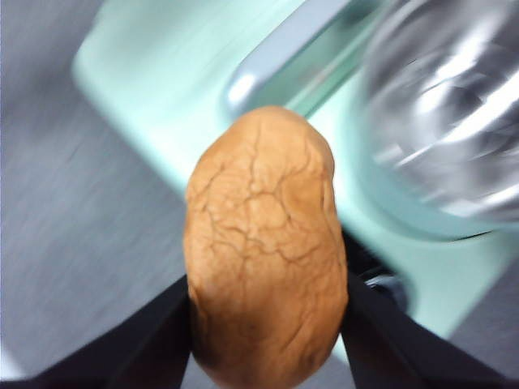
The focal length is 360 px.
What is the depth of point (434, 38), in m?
0.215
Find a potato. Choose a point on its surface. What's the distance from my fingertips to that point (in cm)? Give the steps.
Where the fingertips would meet: at (268, 281), depth ≈ 12.3 cm
Potato: at (263, 244), depth ≈ 9.7 cm
Ahead = object depth - fingertip depth = 9.7 - 12.3 = -2.6 cm
Right of the fingertips ≈ -0.2 cm
Down from the fingertips ≈ -1.6 cm
Total distance = sqrt(ahead^2 + right^2 + down^2) = sqrt((-2.6)^2 + (-0.2)^2 + (-1.6)^2) = 3.1 cm
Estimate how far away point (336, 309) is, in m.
0.100
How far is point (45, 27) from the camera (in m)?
0.399
